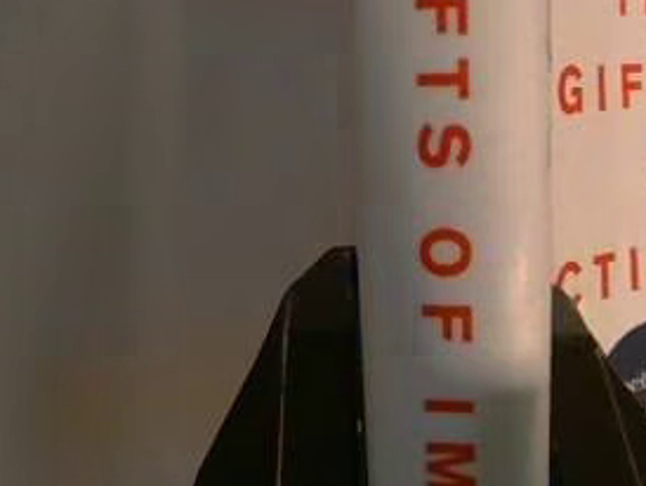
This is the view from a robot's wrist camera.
The camera sees the book at pixel [451, 74] at a depth of 2.4 in.
The camera sees the point at [449, 439] at a depth of 2.5 in.
The camera sees the point at [460, 55] at a depth of 2.4 in.
The camera sees the point at [529, 166] at a depth of 2.5 in.
